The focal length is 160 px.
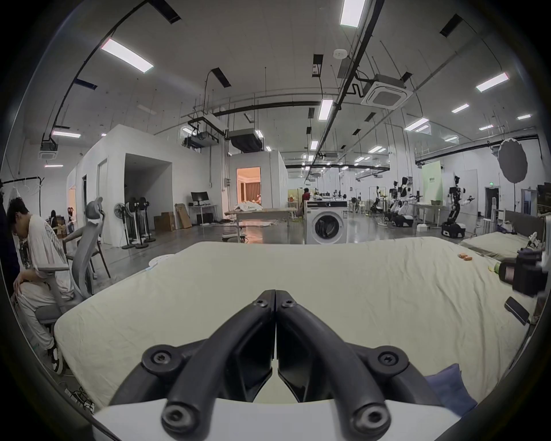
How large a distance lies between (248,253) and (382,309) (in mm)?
740

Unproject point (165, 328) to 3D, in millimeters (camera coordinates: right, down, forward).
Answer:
(-288, 281, 299)

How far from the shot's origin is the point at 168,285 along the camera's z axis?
0.513 metres

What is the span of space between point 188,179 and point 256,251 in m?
5.839

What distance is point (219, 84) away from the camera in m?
4.363

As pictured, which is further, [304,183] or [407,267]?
[304,183]

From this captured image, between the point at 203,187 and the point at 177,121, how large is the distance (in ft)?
13.131

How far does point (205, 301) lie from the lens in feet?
1.475

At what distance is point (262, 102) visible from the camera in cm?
558.9

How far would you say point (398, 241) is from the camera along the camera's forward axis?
3.177ft

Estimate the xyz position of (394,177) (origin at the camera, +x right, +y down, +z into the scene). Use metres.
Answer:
(5.210, -1.911, 5.730)

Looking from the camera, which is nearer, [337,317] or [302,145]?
[337,317]

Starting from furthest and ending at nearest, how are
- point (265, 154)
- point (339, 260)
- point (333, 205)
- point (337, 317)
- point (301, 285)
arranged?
point (265, 154) → point (333, 205) → point (339, 260) → point (301, 285) → point (337, 317)

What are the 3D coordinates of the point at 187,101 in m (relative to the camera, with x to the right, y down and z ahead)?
(-3.680, -4.968, 4.918)

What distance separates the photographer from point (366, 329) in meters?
0.302

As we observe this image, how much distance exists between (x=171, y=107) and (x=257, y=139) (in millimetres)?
4327

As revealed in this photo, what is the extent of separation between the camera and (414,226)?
4.032 m

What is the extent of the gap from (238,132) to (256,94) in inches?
70.76

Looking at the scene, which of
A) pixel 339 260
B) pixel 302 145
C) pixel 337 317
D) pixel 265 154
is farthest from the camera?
pixel 302 145

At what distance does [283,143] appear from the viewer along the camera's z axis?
29.550ft

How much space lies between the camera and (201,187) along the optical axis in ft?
20.696

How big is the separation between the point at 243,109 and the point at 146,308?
5.240 meters

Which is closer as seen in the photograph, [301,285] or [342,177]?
[301,285]
